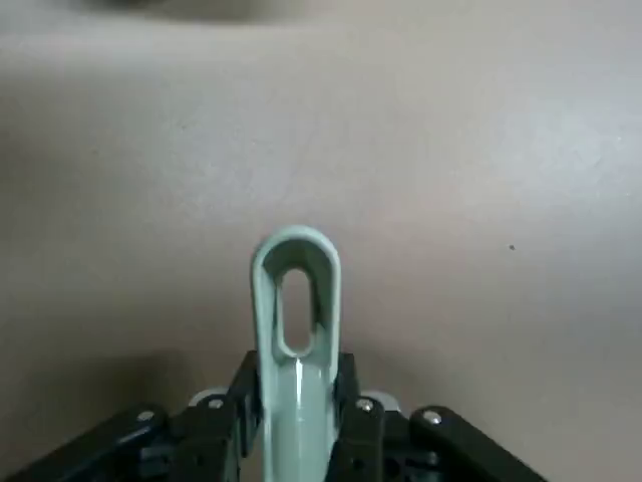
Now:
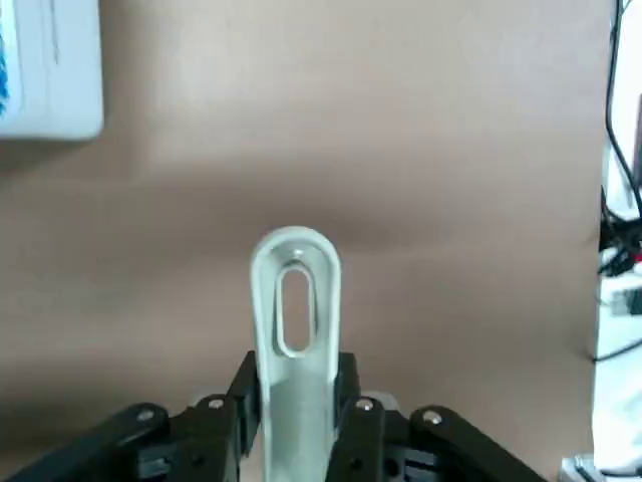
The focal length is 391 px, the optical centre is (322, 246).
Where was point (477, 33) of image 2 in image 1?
out of view
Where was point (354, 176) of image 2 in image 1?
[534, 38]
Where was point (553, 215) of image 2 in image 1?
out of view
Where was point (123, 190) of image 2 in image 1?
[238, 41]
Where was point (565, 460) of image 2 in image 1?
out of view
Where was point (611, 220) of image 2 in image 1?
out of view
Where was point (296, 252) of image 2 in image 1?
moved
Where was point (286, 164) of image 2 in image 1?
[448, 21]
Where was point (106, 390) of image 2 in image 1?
[163, 344]
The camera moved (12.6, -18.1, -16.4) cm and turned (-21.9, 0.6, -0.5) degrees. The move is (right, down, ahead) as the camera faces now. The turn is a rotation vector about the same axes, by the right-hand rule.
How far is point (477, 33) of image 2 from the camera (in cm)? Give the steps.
Match in image 1: out of view, so can't triangulate
Depth by eye: about 35.4 cm
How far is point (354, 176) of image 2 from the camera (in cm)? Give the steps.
Match in image 1: (534, 38)
Lens distortion: small
Without the rotation = (534, 38) rotated by (21.9, -0.6, 0.5) degrees = (608, -213)
Disparity in y = -213 - 176 = -389 px
Pixels from centre = -213 - 246 = -459 px
Depth = (focal length * move down - pixels from centre * move ahead) / disparity = (391 * (-18.1) - (-459) * (-16.4)) / (-389) = (-7077.1 - 7527.6) / (-389) = -14604.7 / (-389) = 37.5 cm
